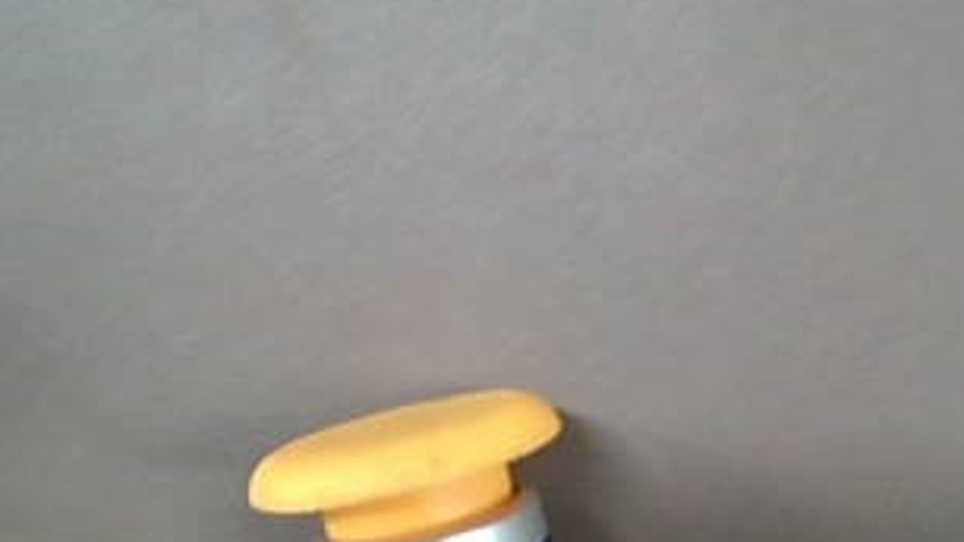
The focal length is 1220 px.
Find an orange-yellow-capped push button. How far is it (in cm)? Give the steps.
Position in the image: (407, 474)
Opposite edges: (266, 510), (550, 439)
Apparent size = √((550 − 266)² + (510 − 439)²) = 293 px
Actual size ≈ 3.5 cm
Depth = focal length × actual size / apparent size = 1220 × 3.5 / 293 = 14.6 cm
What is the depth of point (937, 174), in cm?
16.2
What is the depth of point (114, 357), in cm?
17.4
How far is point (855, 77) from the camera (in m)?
0.162
